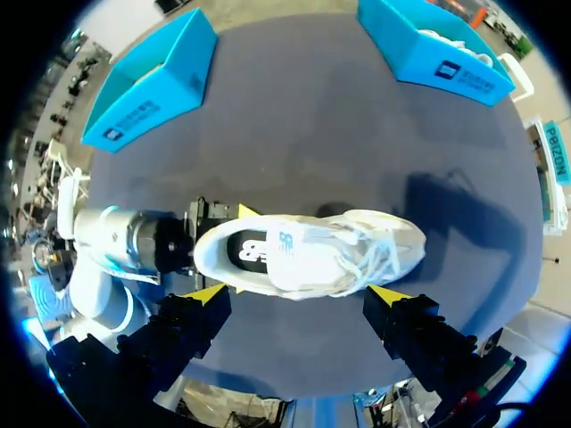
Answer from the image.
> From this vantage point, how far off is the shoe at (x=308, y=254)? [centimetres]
17.5 cm
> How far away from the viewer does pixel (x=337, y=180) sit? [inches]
10.8 in
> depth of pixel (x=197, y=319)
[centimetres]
6.8 cm
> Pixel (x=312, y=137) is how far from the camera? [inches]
11.0 in
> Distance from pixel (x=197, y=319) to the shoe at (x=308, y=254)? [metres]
0.122 m
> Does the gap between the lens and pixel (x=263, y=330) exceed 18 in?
No
